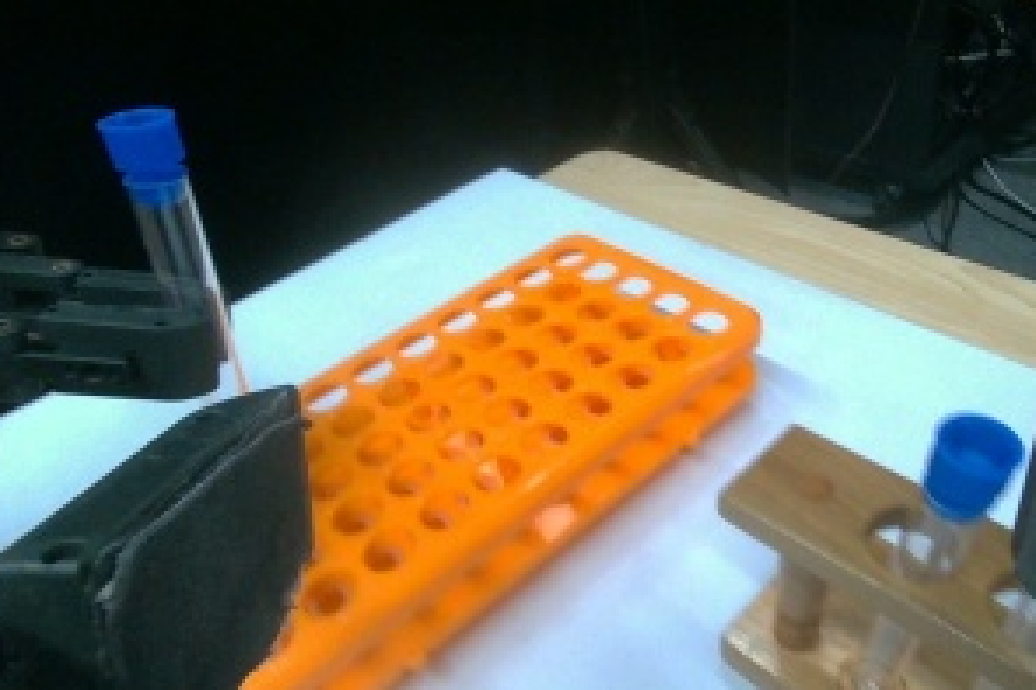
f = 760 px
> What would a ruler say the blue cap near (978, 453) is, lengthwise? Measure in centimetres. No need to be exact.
~2cm.
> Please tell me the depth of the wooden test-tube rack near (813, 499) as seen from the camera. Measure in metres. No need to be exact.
~0.19m.
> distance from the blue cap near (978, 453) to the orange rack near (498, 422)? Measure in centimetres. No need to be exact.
~18cm.
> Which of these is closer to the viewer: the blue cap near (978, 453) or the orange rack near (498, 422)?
The blue cap.
